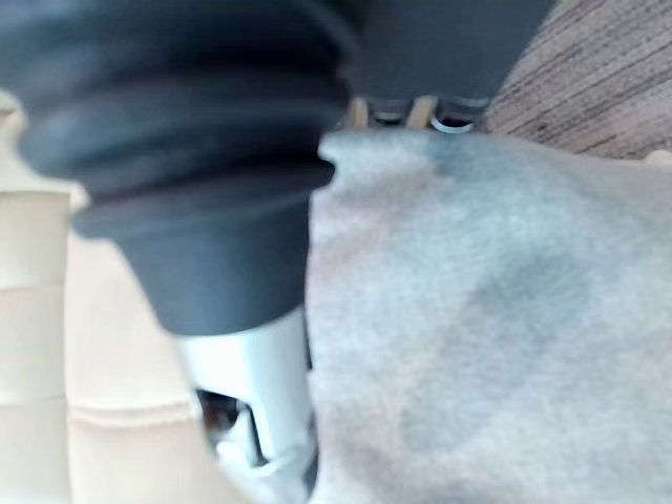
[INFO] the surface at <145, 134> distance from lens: 0.060 metres
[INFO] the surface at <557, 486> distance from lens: 0.113 metres
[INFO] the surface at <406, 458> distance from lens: 0.127 metres
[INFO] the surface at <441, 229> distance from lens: 0.129 metres
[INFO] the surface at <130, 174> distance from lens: 0.067 metres
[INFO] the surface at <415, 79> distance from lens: 0.075 metres
